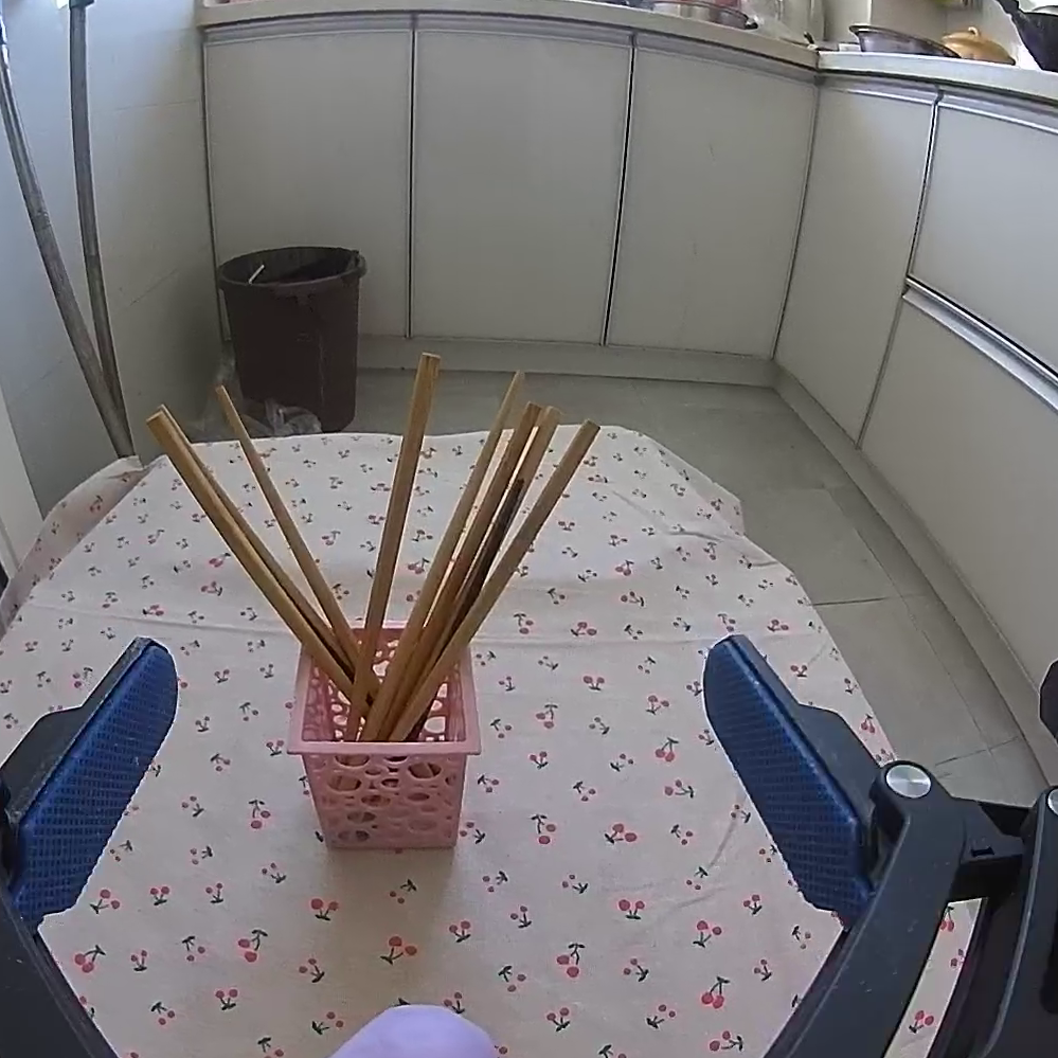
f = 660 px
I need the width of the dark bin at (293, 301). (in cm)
About 21.8 centimetres.

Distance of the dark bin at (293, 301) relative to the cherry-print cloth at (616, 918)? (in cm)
About 92.5 centimetres.

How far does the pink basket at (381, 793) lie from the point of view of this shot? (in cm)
About 25.9 centimetres.

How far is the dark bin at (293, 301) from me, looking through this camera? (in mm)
About 982 millimetres.

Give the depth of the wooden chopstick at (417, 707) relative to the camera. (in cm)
About 28.5 centimetres.

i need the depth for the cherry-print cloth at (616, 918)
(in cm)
About 25.7 centimetres.

